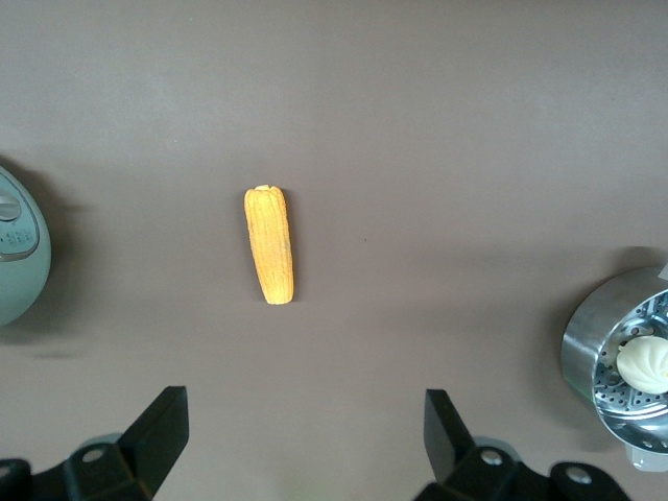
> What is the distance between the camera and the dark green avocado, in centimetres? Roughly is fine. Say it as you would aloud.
Dark green avocado not visible.
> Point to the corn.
[269, 245]
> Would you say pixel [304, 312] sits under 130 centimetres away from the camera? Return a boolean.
True
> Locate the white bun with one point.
[645, 362]
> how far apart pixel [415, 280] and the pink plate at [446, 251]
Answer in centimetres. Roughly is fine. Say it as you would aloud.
Pink plate not found.
